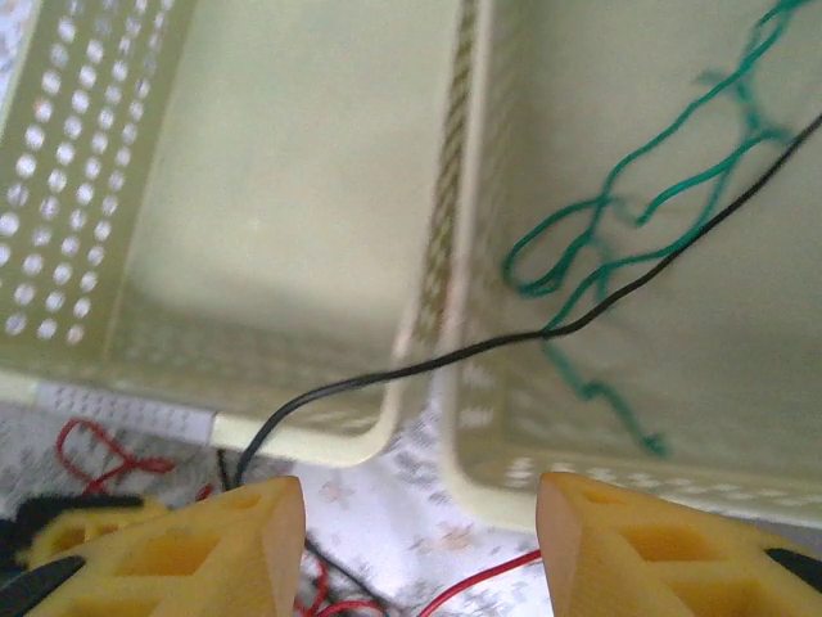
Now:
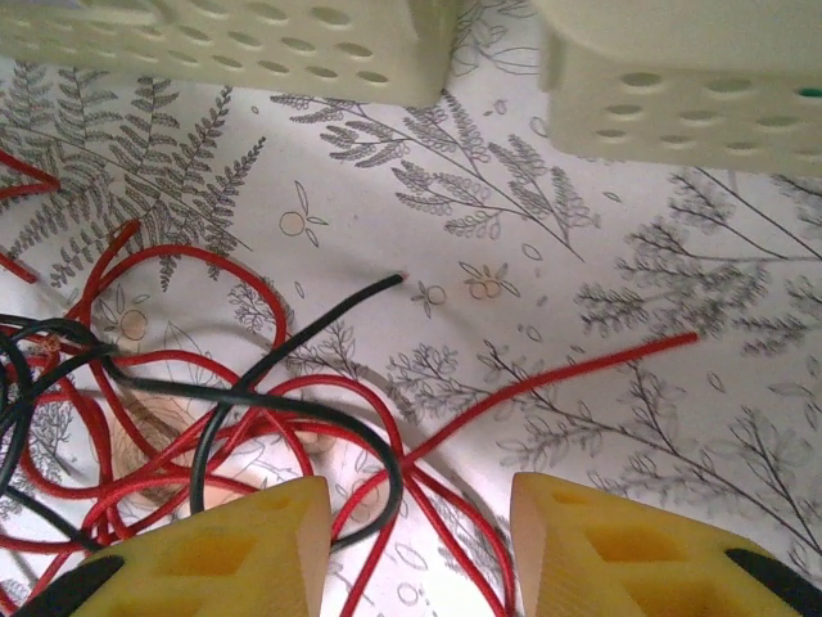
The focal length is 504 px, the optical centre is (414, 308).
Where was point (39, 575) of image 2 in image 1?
out of view
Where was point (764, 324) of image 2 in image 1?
hidden
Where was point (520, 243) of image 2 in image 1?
hidden
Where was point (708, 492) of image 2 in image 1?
out of view
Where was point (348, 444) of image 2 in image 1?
out of view
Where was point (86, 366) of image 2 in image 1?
hidden
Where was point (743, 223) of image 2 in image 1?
hidden
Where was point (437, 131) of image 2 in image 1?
[422, 432]
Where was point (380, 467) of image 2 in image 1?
out of view
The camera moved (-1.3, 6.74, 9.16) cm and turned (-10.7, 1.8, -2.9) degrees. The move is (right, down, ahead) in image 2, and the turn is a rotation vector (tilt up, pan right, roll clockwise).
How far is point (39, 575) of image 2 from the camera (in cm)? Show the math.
In image 1: out of view, so can't triangulate
Depth ≈ 17.5 cm
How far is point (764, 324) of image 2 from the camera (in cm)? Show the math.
In image 1: hidden, so can't triangulate
Depth ≈ 13.3 cm
